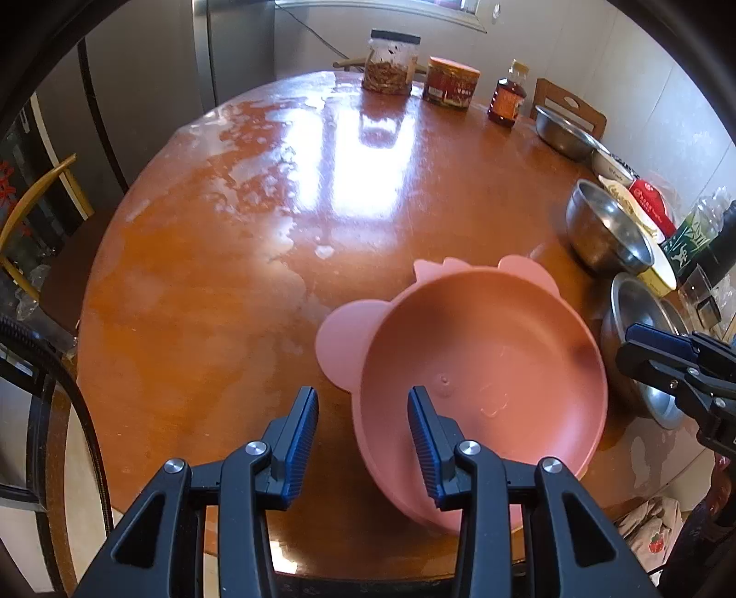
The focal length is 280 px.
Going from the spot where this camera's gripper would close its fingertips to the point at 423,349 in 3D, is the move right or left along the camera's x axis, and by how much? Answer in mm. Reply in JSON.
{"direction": "right", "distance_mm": 30}

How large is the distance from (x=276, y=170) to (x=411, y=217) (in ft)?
0.451

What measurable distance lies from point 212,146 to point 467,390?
363 mm

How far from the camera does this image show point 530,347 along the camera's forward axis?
0.152m

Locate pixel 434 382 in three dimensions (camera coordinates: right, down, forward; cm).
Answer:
(3.6, 3.2, 14.2)

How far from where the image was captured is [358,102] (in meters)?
0.357

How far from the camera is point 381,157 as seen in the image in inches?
10.35

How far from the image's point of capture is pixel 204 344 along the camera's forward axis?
14.6cm

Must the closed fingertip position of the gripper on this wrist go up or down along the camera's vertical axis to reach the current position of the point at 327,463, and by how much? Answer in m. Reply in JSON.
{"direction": "down", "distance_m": 0.036}

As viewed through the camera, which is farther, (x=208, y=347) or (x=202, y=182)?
(x=202, y=182)

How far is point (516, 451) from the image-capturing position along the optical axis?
125 millimetres

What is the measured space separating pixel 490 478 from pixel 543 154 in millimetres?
554

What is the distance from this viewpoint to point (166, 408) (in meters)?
0.125

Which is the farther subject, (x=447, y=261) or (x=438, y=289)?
(x=447, y=261)

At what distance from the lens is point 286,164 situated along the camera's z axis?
0.785ft

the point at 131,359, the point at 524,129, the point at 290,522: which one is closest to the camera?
the point at 290,522

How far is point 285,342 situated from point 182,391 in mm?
68

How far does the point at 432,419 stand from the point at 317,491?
72mm

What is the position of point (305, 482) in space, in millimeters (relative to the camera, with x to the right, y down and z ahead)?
(-29, 79, 120)

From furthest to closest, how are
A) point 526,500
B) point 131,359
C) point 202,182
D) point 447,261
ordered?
point 202,182 > point 447,261 > point 131,359 > point 526,500

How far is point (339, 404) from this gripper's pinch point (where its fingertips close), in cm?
1.9

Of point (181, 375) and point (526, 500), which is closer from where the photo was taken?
point (526, 500)

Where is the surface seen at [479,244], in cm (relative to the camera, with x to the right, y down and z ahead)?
(9.4, -6.3, 21.4)

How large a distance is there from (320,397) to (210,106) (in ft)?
2.984

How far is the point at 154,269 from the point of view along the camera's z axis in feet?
0.545

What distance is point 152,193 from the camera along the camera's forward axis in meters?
0.208

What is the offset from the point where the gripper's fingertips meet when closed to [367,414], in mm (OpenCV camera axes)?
(1, 5, -16)
